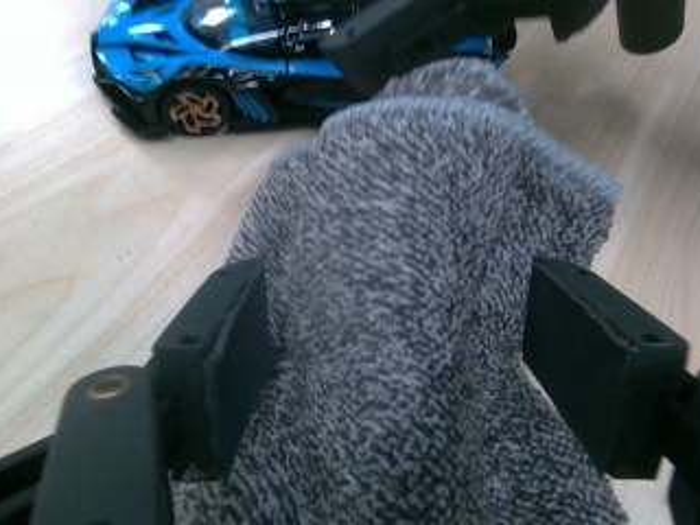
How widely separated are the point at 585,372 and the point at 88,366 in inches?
4.57

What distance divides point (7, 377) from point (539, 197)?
0.13 metres

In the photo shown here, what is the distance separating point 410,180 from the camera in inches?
3.34

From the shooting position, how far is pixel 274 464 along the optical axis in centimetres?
7.9

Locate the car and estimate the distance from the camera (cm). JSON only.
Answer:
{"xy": [204, 66], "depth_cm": 15.1}

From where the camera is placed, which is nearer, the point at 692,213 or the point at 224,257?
the point at 224,257

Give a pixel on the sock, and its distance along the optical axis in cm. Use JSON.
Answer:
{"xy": [414, 272], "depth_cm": 7.9}

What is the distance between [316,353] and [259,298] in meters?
0.01

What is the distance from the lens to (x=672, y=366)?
6.3 cm

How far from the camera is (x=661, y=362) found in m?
0.06

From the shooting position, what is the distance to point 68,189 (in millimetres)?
148

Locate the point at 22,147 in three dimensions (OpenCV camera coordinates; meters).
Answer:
(-0.105, -0.037, 0.152)

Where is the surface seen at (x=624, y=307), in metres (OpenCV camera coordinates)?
(0.043, 0.007, 0.073)

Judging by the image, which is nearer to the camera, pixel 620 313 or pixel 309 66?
pixel 620 313

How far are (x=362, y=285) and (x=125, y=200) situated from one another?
0.338 ft

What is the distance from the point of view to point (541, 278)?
86mm

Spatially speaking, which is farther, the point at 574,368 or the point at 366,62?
the point at 366,62

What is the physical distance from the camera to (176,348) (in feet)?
0.21

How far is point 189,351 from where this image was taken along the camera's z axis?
6.5cm
